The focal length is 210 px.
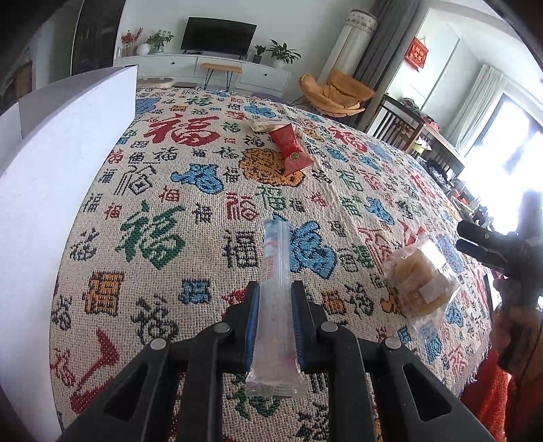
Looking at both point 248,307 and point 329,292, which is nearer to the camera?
point 248,307

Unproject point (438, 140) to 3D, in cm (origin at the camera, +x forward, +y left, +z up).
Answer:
(150.3, -169.5, 96.7)

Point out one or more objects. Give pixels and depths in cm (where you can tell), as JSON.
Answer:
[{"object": "red snack packet", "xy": [290, 150], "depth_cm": 26.6}, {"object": "patterned tablecloth", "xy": [163, 238], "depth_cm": 15.6}, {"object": "tall white box", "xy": [51, 170]}, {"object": "beige packet", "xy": [263, 124], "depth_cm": 32.0}, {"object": "long clear stick packet", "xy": [276, 272]}, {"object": "cake packet", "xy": [423, 282], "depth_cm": 17.2}]

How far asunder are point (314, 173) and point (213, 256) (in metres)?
0.198

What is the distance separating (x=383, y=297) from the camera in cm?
18.7

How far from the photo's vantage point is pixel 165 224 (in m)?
0.163

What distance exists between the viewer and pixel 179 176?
20.4 centimetres

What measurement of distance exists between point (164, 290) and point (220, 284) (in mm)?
43

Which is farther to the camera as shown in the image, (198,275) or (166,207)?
(166,207)

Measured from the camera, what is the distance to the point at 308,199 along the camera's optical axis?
0.247m

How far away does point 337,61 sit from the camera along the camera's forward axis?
1.839 metres

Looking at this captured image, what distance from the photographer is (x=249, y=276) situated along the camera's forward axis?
16.1 centimetres

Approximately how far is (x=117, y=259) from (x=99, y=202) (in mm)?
73

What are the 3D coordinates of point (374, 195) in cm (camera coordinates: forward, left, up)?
(31.9, -16.7, 6.5)

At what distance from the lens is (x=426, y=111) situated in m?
1.916

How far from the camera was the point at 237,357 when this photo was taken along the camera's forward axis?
62 millimetres

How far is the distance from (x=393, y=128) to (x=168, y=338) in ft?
7.955

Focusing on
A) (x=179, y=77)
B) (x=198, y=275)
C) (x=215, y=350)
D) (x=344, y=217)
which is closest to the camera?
(x=215, y=350)
